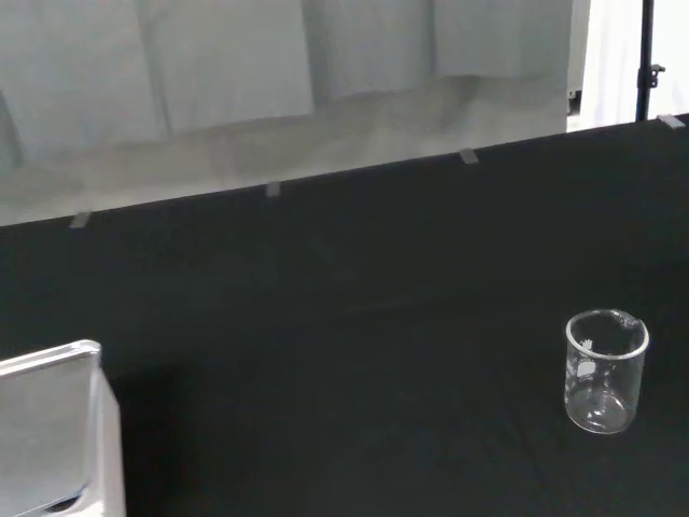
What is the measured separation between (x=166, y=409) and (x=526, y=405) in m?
0.298

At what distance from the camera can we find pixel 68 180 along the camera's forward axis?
1126 mm

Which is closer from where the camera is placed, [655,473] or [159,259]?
[655,473]

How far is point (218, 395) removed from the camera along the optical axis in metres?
0.568

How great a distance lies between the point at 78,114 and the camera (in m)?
1.051

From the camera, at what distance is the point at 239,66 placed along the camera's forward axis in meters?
1.026

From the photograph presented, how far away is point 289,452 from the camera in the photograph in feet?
1.657

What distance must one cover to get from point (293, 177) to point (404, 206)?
1.276 ft

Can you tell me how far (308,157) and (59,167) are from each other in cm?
41.5

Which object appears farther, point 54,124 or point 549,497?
point 54,124

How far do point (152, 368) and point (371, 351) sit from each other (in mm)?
204

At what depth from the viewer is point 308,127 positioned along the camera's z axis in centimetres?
110.3

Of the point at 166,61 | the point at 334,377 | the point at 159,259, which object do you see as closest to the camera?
the point at 334,377

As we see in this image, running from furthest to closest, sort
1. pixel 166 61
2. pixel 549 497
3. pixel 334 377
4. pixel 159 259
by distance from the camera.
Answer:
1. pixel 166 61
2. pixel 159 259
3. pixel 334 377
4. pixel 549 497

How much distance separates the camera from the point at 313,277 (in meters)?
0.701

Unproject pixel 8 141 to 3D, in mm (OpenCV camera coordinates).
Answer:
(-547, -190, 1070)

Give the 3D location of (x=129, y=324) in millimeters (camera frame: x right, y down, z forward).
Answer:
(-222, 67, 675)

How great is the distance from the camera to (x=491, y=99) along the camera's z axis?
1.106 m

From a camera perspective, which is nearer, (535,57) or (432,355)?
(432,355)

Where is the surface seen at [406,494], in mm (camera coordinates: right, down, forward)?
(41, 164, 459)

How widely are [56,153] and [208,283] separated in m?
0.533

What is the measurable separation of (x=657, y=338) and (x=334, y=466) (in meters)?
0.291

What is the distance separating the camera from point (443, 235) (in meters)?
0.736
